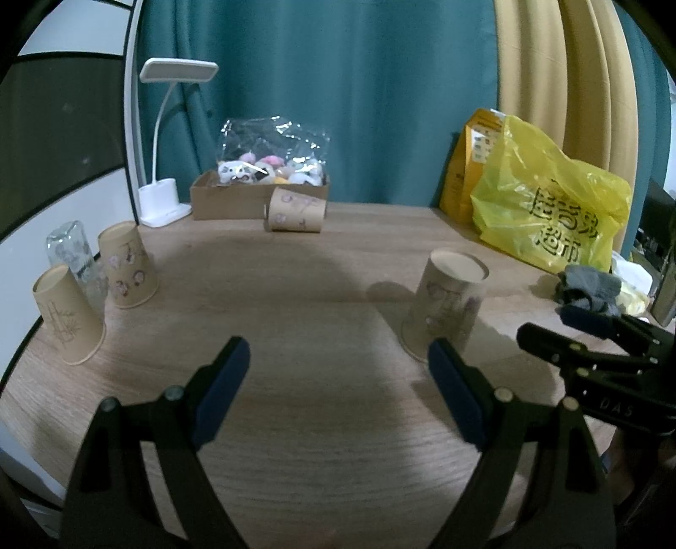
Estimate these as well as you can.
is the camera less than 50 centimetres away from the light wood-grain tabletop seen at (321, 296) yes
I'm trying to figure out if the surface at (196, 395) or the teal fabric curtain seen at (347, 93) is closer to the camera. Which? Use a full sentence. Of the surface at (196, 395) and the teal fabric curtain seen at (347, 93), the one in front from the camera's view is the surface at (196, 395).
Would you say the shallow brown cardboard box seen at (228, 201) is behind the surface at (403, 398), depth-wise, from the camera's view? yes
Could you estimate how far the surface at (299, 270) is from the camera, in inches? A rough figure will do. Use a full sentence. The camera sees the surface at (299, 270) at a depth of 13 inches.
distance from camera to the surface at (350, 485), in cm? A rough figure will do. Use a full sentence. The surface at (350, 485) is at a depth of 12 centimetres.
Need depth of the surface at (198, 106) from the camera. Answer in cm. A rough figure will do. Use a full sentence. In camera coordinates, the surface at (198, 106) has a depth of 38 centimetres.
